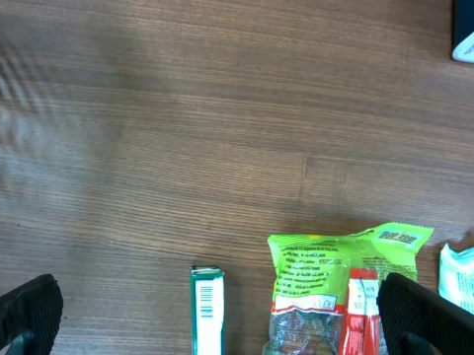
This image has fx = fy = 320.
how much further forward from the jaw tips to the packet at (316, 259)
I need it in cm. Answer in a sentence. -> Along the gripper's pointing direction, the packet at (316, 259) lies ahead of the fingertips by 11.8 cm.
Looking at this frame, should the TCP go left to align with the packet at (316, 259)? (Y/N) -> N.
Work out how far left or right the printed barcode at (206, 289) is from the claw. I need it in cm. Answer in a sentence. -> The lateral offset of the printed barcode at (206, 289) from the gripper fingertips is 1.1 cm left.
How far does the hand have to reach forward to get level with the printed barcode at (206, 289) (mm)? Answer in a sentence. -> In the gripper's forward direction, the gap from the tips to the printed barcode at (206, 289) measures 105 mm.
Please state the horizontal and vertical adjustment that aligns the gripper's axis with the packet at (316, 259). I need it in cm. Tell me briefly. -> Move 7.1 cm right and 8.9 cm down.
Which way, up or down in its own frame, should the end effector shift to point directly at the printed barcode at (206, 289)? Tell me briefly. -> It's down.
